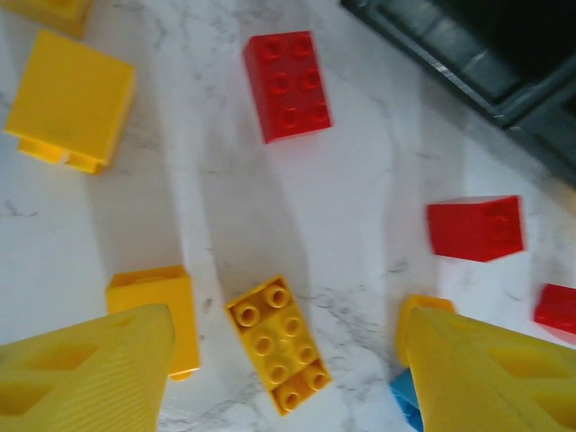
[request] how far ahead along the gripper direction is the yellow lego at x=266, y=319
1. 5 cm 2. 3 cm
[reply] 1
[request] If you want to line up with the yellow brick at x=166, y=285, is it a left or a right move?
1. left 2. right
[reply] 1
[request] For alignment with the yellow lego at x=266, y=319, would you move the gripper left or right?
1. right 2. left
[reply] 2
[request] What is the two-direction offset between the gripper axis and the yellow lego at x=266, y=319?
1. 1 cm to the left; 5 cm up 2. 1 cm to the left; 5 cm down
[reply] 2
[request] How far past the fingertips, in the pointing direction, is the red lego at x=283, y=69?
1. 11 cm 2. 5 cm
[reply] 1
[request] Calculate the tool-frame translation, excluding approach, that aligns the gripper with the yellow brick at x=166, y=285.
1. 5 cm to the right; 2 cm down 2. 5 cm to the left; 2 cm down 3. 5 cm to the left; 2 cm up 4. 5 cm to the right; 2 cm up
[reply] 2
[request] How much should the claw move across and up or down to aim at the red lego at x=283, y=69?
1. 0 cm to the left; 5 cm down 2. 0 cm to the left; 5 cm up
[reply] 2
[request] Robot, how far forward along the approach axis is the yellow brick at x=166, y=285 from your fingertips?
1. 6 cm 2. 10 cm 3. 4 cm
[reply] 3
